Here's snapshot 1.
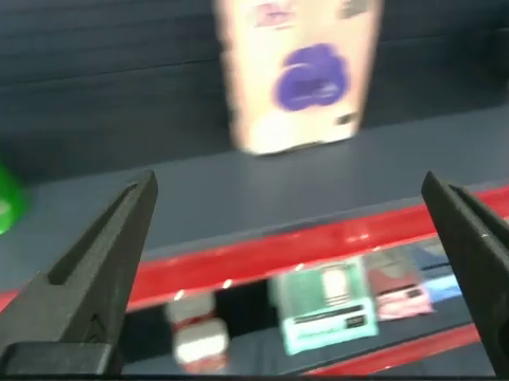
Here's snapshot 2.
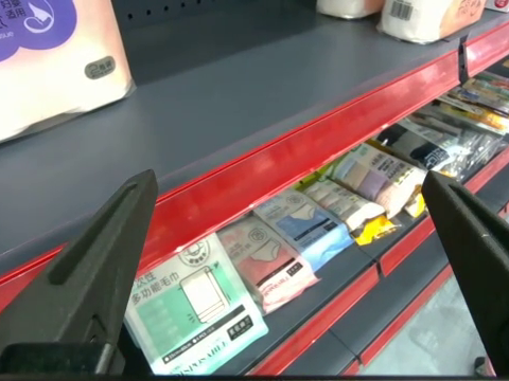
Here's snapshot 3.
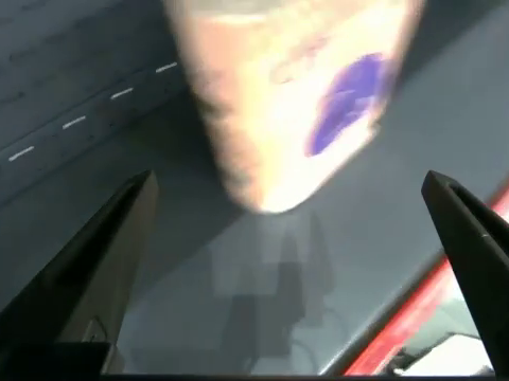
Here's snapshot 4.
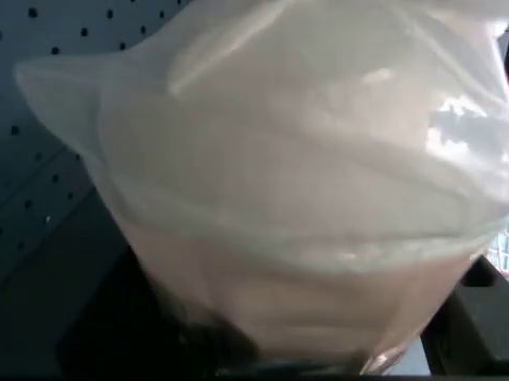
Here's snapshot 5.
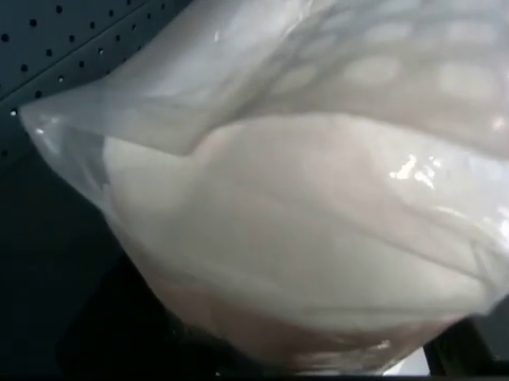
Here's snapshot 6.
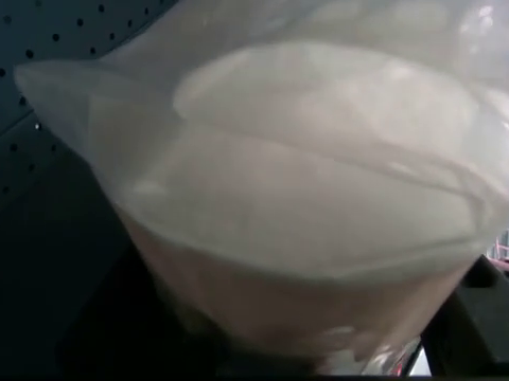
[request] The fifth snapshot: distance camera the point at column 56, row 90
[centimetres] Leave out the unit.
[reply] 31.6
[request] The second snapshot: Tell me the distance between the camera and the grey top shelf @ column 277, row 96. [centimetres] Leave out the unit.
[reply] 30.2
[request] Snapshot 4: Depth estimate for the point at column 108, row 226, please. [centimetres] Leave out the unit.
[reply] 29.5
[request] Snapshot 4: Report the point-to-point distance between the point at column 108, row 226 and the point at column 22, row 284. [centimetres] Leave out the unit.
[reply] 7.3
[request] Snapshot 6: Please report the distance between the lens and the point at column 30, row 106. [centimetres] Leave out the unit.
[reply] 28.0
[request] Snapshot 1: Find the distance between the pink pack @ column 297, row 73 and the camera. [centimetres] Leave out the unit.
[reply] 36.3
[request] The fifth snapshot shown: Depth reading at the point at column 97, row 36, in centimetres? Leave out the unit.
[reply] 33.7
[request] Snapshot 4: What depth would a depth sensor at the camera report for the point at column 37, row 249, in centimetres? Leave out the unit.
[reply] 27.6
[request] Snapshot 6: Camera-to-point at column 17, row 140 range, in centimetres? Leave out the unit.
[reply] 27.9
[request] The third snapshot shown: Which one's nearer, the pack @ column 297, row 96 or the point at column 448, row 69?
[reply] pack @ column 297, row 96
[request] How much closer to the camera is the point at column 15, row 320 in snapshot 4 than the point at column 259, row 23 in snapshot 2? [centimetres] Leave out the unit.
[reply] 21.5
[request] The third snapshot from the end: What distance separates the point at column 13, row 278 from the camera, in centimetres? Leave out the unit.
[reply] 26.2
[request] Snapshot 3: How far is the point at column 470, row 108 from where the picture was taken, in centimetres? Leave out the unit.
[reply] 33.7
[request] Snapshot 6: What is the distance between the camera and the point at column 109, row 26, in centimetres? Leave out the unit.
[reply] 32.1
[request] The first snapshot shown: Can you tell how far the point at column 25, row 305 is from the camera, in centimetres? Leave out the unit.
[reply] 7.4
